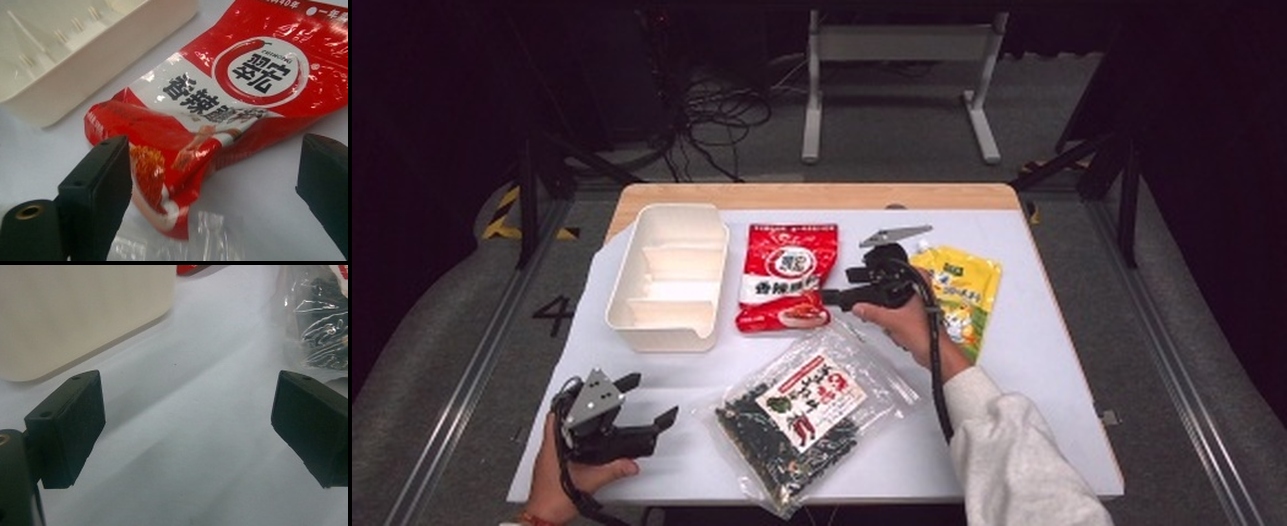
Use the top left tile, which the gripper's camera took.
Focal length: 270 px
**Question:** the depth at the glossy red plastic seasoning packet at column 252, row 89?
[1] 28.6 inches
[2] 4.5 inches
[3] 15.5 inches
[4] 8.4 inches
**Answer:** [4]

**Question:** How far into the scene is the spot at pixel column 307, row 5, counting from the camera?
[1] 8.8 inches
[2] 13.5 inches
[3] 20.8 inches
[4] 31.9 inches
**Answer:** [1]

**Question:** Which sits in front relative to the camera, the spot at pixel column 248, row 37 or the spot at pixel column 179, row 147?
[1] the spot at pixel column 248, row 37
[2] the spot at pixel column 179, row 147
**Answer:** [2]

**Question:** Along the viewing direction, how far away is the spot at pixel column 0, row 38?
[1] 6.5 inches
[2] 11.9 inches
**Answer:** [2]

